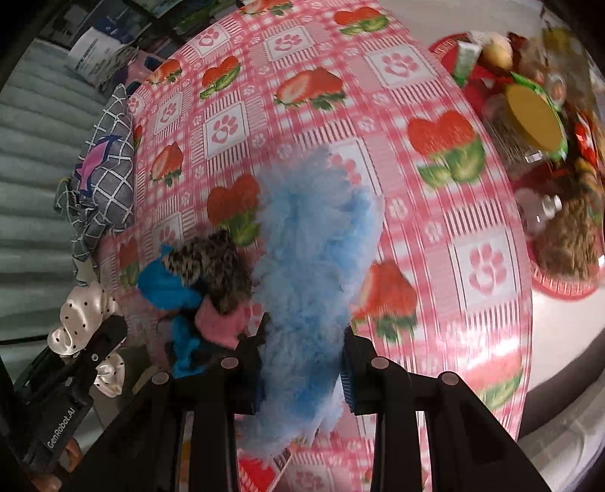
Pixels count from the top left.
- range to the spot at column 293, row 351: 9cm
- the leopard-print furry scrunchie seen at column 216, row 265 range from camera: 20cm
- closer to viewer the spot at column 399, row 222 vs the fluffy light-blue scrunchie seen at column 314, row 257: the fluffy light-blue scrunchie seen at column 314, row 257
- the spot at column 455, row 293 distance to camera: 17cm
